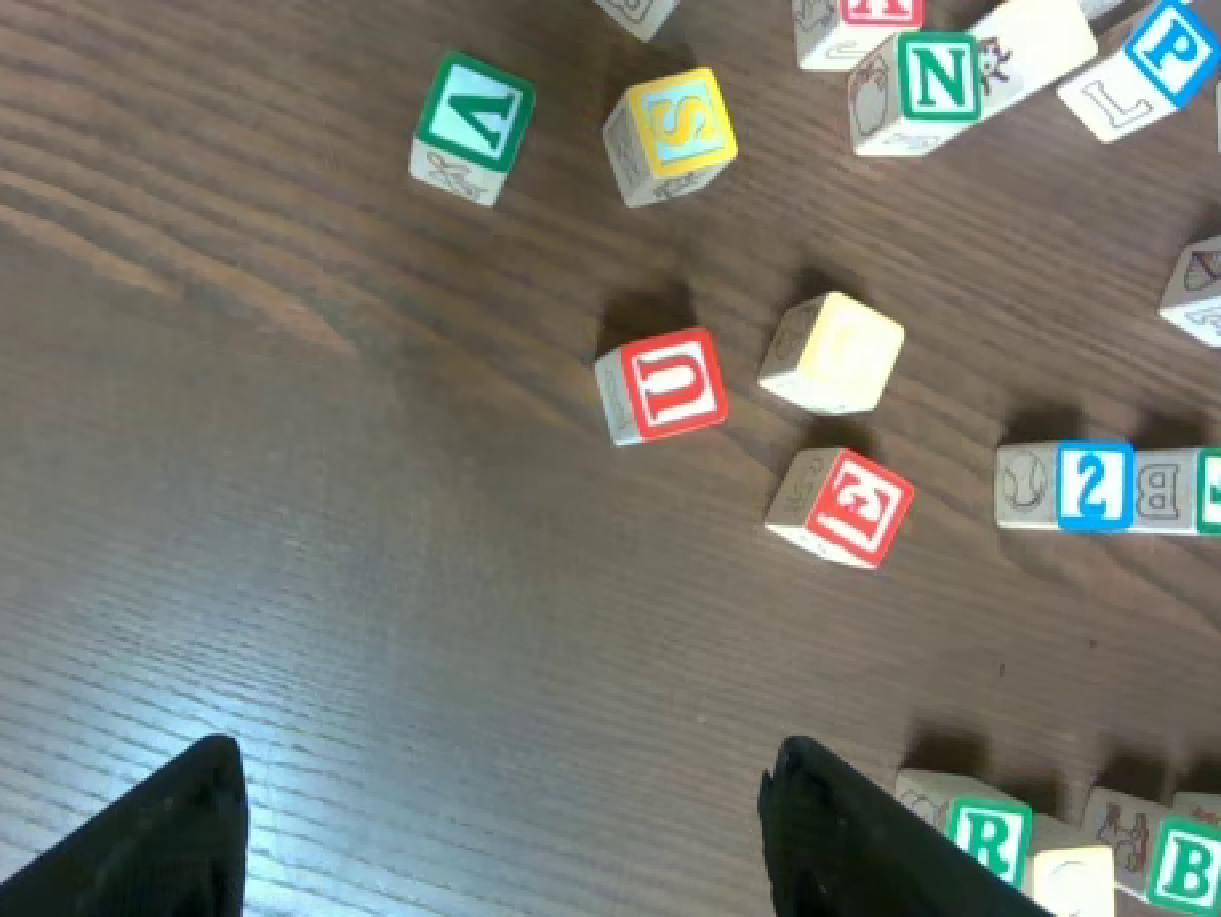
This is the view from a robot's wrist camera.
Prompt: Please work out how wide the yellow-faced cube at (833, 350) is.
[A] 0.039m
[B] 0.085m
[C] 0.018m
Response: A

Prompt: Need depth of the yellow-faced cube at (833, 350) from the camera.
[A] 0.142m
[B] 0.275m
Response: B

